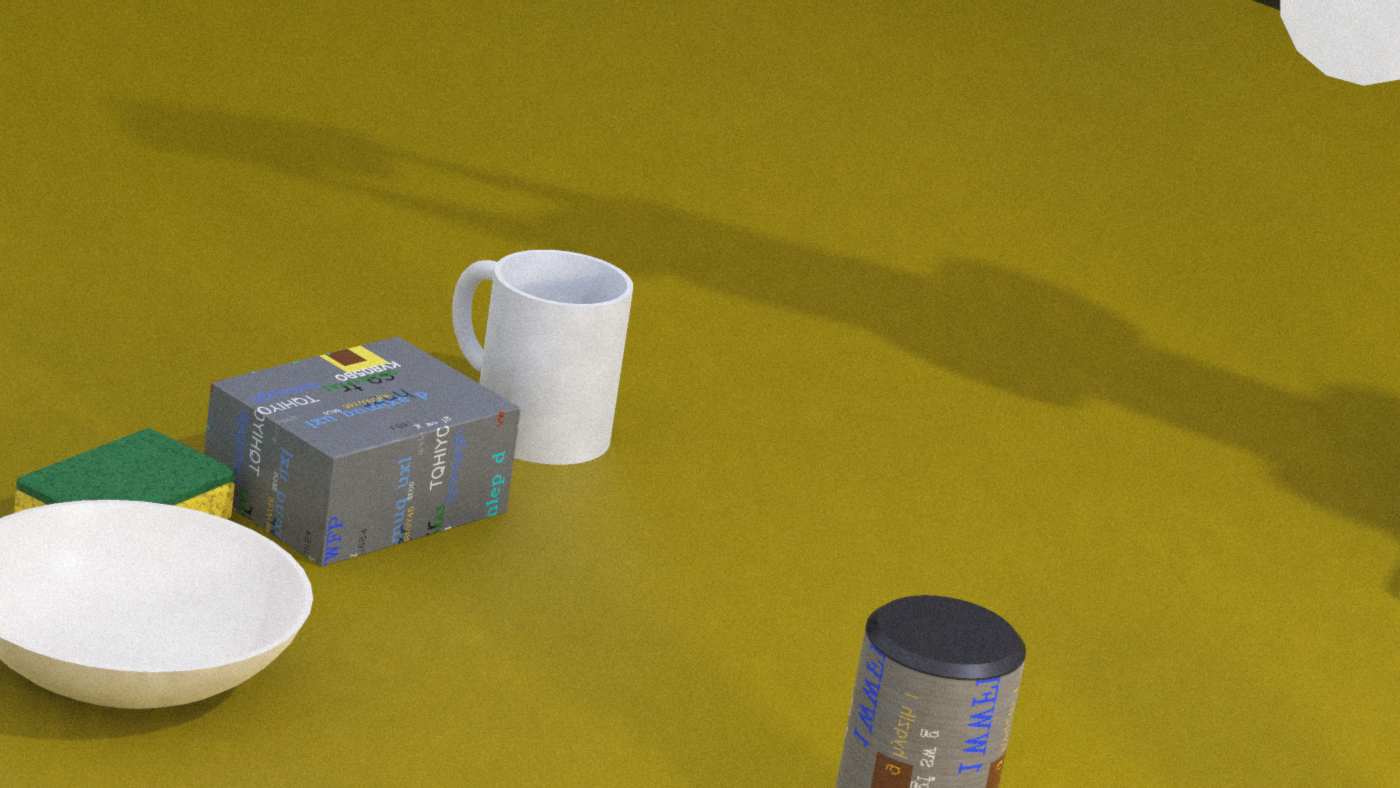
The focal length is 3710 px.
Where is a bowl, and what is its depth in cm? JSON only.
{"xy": [142, 601], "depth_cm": 166.8}
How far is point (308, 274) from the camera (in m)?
2.050
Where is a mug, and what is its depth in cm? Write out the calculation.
Pixel: (550, 347)
Edges: (518, 458), (549, 250)
Size in the image = √((549 - 518)² + (458 - 250)²) = 210 px
Physical size ≈ 11.0 cm
Depth = focal length × physical size / size in the image = 3710 × 11.0 / 210 = 194.3 cm
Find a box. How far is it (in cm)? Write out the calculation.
Pixel: (362, 448)
Edges: (233, 482), (519, 412)
Size in the image = √((519 - 233)² + (482 - 412)²) = 294 px
Physical size ≈ 14.1 cm
Depth = focal length × physical size / size in the image = 3710 × 14.1 / 294 = 177.9 cm
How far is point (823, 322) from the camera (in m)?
2.095
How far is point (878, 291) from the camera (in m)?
2.148
